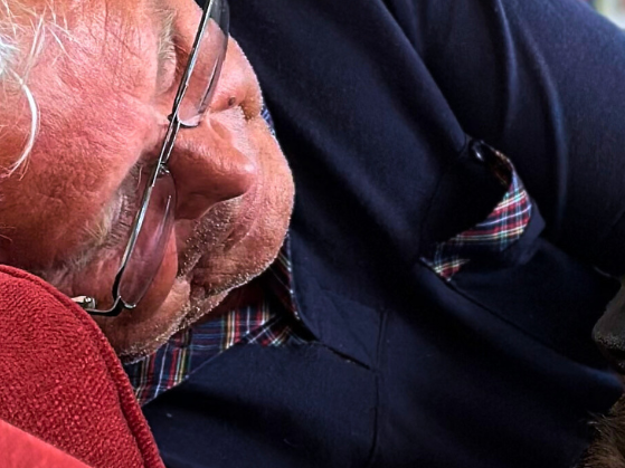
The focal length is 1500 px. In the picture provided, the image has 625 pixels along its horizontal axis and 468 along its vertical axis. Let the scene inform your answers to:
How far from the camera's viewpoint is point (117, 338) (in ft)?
4.70

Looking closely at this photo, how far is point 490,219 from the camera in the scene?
1519 mm

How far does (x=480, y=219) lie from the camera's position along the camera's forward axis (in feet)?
5.03

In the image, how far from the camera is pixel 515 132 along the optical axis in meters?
1.54

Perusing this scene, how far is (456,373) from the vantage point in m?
1.54

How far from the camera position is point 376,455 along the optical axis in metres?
1.48

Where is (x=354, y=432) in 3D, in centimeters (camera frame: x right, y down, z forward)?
(4, 20, 148)

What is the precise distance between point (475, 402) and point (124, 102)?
1.59ft

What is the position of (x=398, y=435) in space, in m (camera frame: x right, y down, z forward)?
(0.09, 0.20, 1.49)

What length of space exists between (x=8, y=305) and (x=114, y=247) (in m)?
0.40

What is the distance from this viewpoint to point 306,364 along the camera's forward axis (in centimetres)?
149

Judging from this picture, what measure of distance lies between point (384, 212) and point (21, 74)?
0.42 m

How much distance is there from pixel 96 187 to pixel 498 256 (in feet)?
1.46

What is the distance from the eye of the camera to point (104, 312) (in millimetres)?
1390

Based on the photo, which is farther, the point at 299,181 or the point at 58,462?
the point at 299,181

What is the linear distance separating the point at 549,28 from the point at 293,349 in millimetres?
426

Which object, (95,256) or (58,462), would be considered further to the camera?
(95,256)

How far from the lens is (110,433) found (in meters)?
0.97

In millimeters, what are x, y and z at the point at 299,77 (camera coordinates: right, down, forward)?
(-12, -158, 1555)

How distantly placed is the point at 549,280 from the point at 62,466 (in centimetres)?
87

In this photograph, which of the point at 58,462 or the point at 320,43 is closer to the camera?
the point at 58,462
